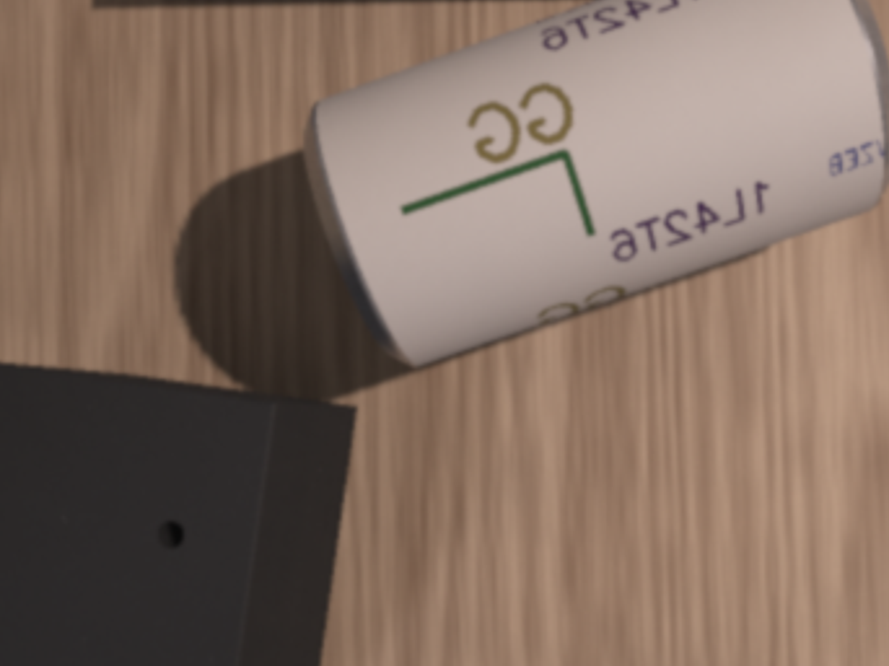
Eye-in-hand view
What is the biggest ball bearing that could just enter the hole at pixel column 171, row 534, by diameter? 0.6 cm
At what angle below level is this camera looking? 80 degrees
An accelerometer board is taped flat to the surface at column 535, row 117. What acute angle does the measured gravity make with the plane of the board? 84 degrees
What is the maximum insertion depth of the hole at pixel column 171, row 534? 1.0 cm
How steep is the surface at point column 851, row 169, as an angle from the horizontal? 52 degrees
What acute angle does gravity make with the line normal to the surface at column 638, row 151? 17 degrees
